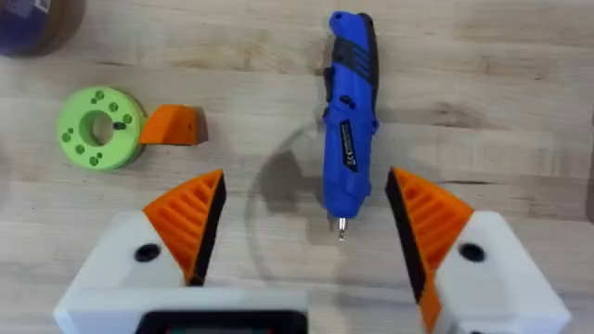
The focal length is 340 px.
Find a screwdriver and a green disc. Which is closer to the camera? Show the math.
Screwdriver: at (350, 111), depth ≈ 32.5 cm
Green disc: at (98, 127), depth ≈ 37.1 cm
Comparison: 32.5 < 37.1
Closer to the camera: screwdriver
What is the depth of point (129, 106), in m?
0.352
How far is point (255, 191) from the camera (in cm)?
37.1
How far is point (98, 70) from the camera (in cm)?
37.1
